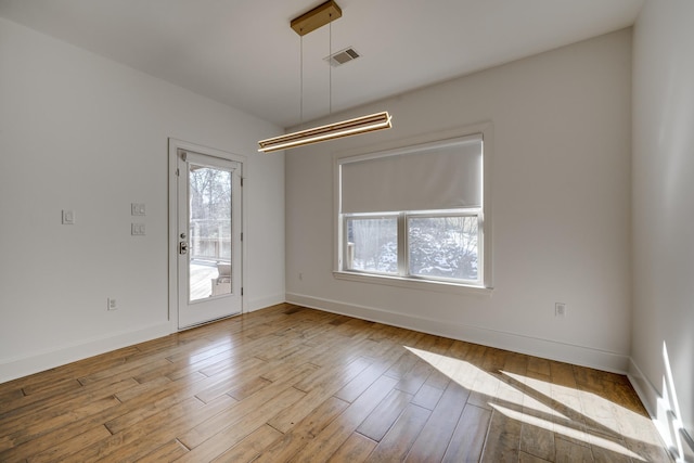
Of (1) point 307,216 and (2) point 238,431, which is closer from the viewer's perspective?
(2) point 238,431

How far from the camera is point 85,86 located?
2.96 m

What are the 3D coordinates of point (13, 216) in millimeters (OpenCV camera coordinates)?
(-2911, -133, 2539)

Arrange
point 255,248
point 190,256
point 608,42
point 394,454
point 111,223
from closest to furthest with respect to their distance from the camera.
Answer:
point 394,454
point 608,42
point 111,223
point 190,256
point 255,248

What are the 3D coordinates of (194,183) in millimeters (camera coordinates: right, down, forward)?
(-2032, -636, 3879)

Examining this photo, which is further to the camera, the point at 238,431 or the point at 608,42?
the point at 608,42

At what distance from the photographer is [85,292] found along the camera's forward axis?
9.64 feet

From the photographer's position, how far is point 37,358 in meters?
2.64

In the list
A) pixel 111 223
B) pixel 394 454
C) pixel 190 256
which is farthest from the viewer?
pixel 190 256

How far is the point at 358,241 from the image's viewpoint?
4391mm

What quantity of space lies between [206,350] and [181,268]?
3.85 feet

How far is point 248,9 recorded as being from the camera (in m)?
2.35

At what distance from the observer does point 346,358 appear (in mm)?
2939

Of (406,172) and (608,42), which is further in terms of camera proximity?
(406,172)

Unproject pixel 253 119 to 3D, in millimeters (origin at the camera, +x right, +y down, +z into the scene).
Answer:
(-1473, -1753, 4566)

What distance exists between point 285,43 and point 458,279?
3.14 metres

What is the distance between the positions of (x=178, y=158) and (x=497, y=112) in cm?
383

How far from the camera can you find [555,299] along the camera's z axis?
2.88 metres

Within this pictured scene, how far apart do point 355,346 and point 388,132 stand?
275 centimetres

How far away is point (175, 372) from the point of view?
2.64m

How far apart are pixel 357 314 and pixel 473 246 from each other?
1879 millimetres

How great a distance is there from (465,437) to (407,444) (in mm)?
384

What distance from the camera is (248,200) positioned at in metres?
4.53
